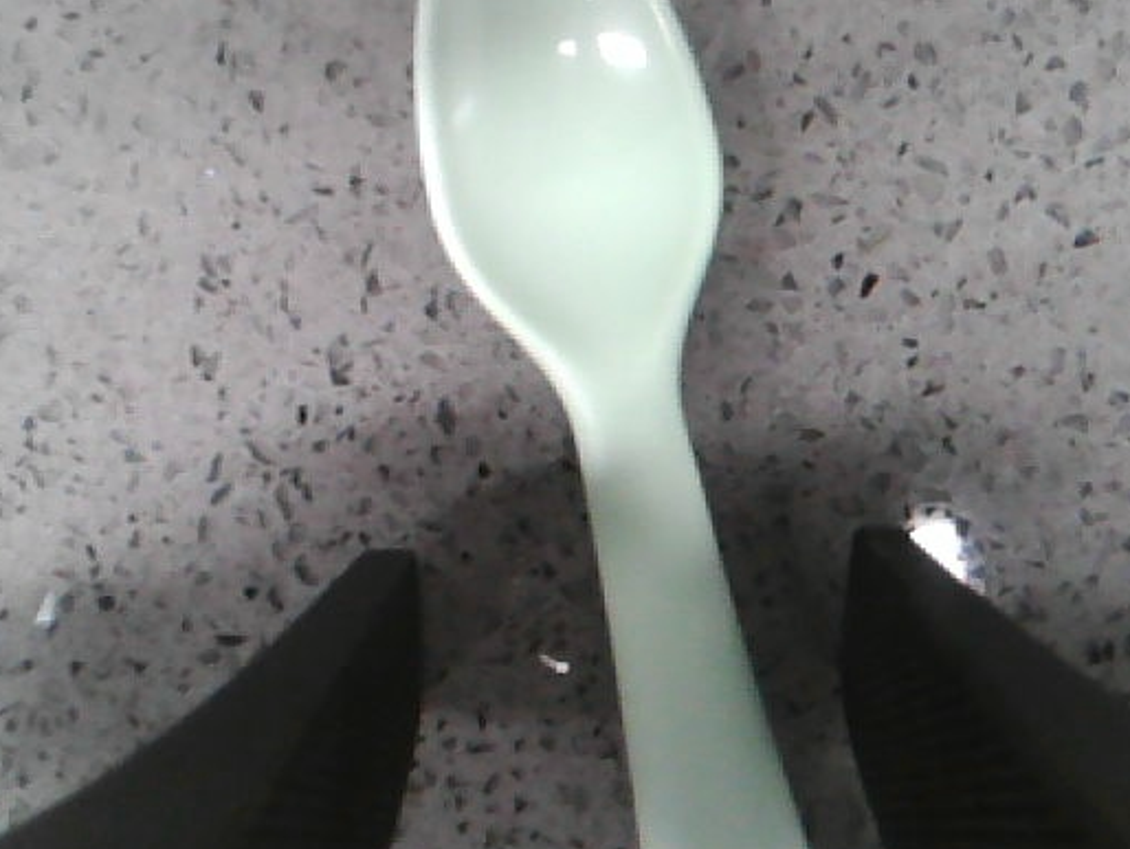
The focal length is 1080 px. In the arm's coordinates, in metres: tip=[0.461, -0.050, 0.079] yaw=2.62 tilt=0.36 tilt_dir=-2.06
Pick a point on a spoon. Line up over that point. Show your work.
Spoon: at (568, 137)
Going straight down, the gripper lands at: (632, 608)
Gap right in the picture: about -0.007 m
Gap up in the picture: about 0.051 m
Picture right, in the arm's axes = (cos(yaw), sin(yaw)) = (cos(2.62), sin(2.62)) = (-0.867, 0.498)
Picture up, in the arm's axes = (-sin(yaw), cos(yaw)) = (-0.498, -0.867)
Move = gap right * picture right + gap up * picture up = -0.007 * (-0.867, 0.498) + 0.051 * (-0.498, -0.867) = (-0.019, -0.048) m
Target = tip + move = (0.461, -0.050) + (-0.019, -0.048) = (0.442, -0.098) m
Distance to move = sqrt((-0.019)^2 + (-0.048)^2) = 0.052 m
Lined up to begin with (within 0.02 m)? 0.052 >= 0.02, so no
